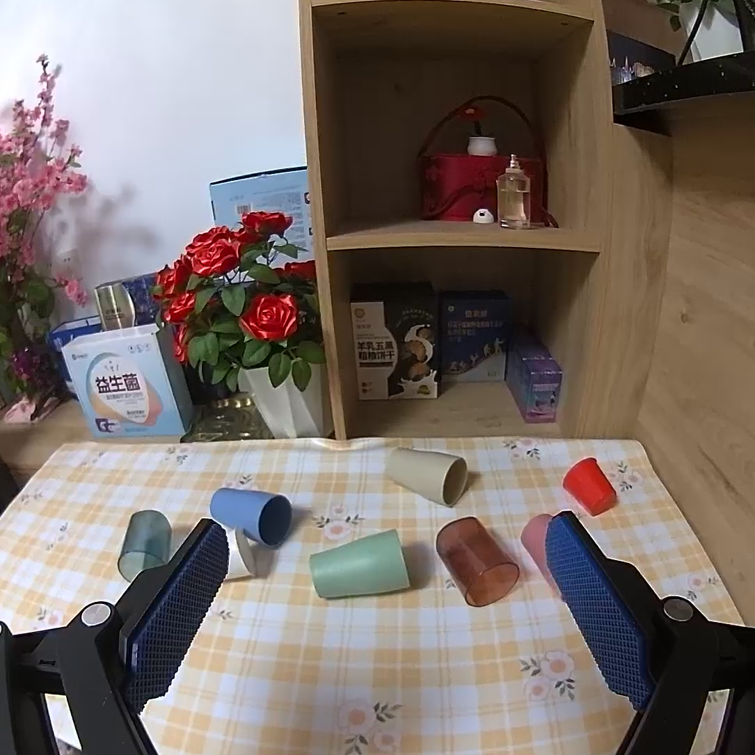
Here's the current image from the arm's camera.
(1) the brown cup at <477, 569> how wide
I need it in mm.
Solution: 62 millimetres
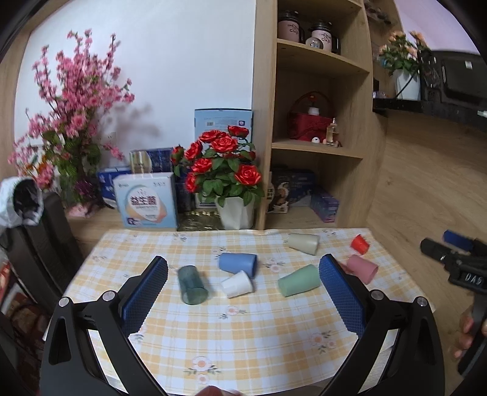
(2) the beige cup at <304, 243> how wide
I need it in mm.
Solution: 67 millimetres
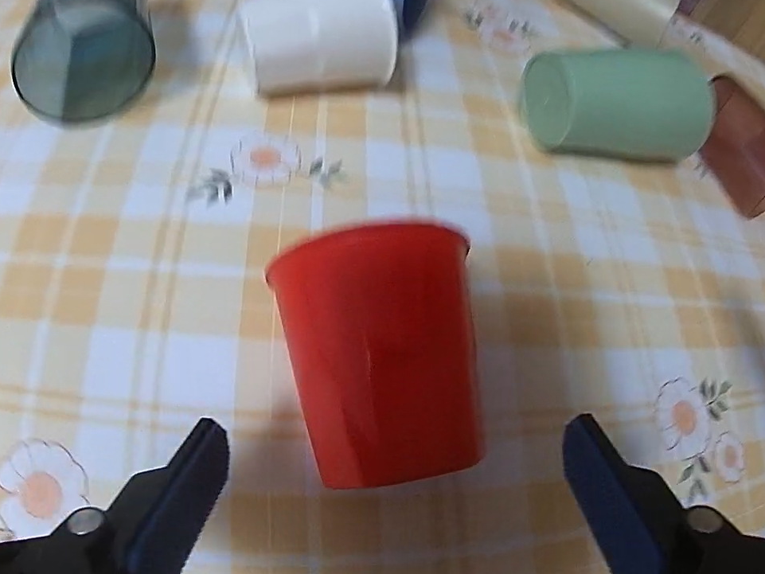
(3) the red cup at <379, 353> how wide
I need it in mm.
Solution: 53 millimetres
